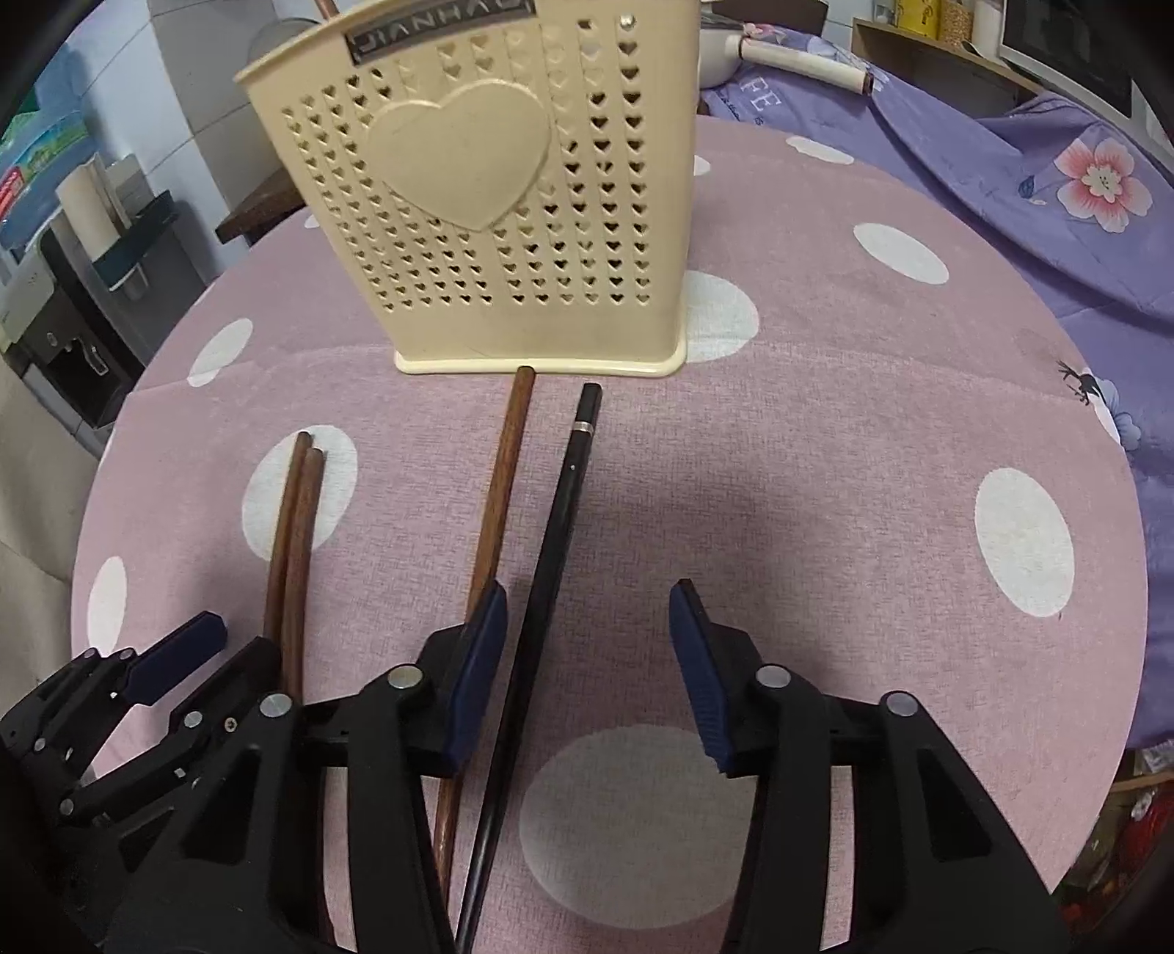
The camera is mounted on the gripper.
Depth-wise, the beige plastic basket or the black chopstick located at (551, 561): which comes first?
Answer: beige plastic basket
